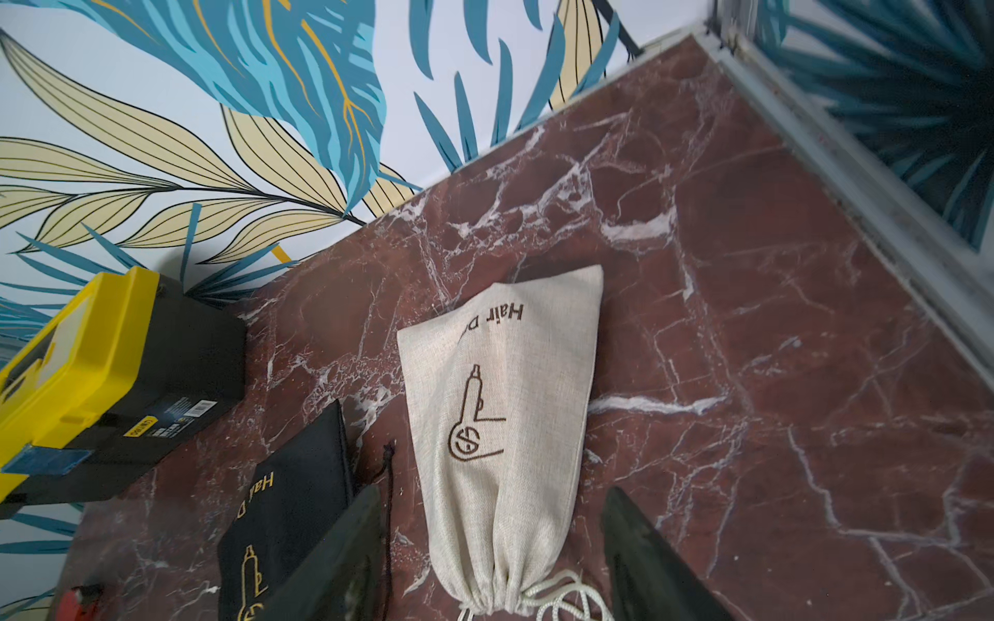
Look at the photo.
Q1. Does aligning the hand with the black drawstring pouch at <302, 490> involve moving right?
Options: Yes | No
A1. No

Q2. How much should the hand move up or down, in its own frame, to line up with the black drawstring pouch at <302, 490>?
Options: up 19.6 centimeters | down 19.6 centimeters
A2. down 19.6 centimeters

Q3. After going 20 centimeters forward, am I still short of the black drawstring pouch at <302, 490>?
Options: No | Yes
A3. No

